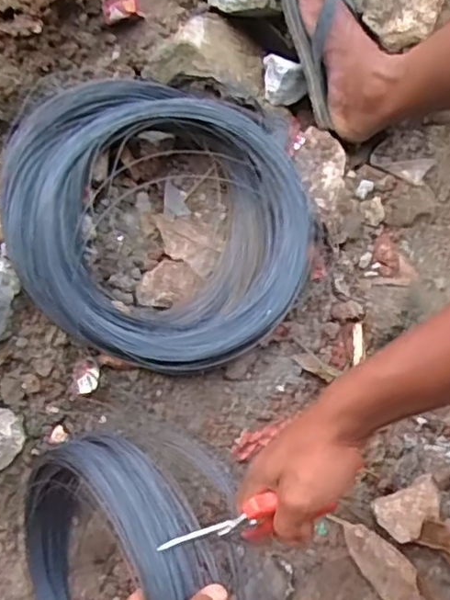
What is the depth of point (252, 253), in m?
0.682
